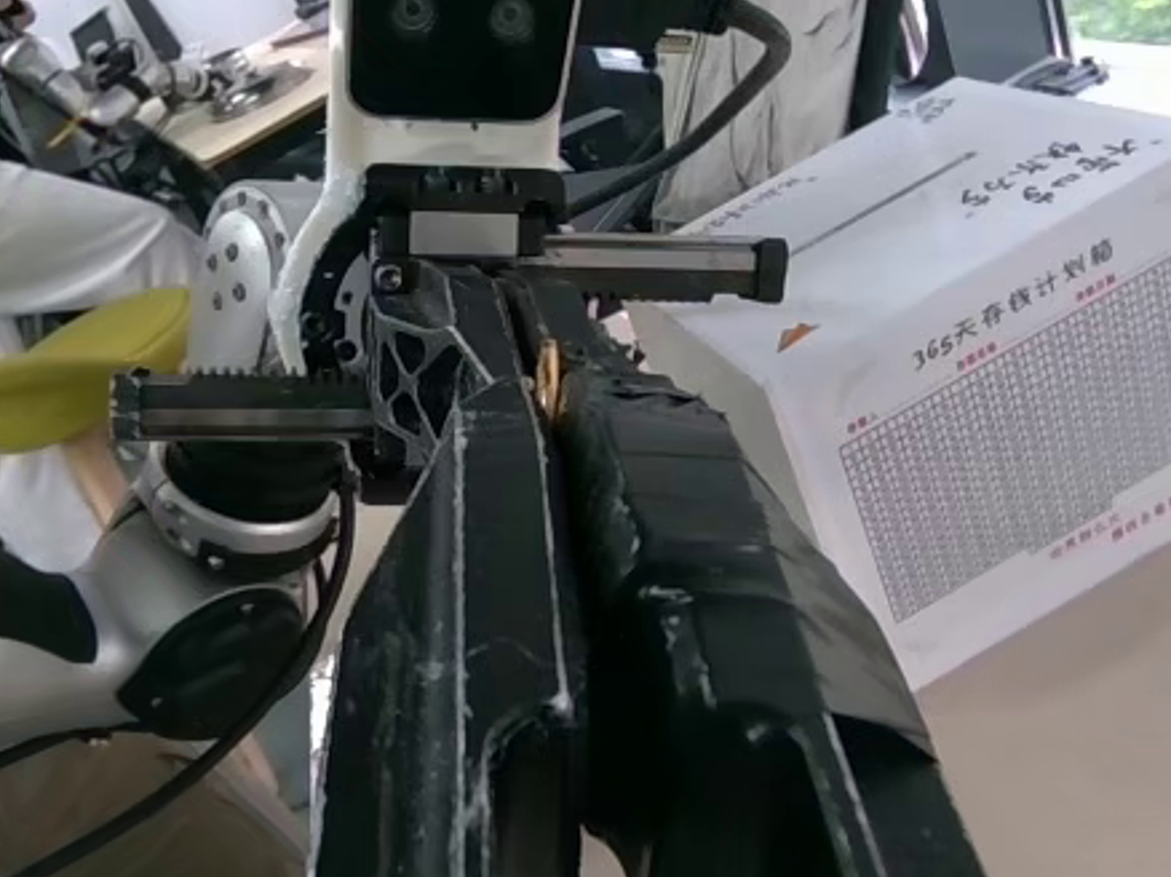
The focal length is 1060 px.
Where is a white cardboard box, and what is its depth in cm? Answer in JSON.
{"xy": [985, 386], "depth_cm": 31.8}
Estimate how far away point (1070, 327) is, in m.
0.317
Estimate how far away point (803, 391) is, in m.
0.307
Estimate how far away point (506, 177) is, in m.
0.182
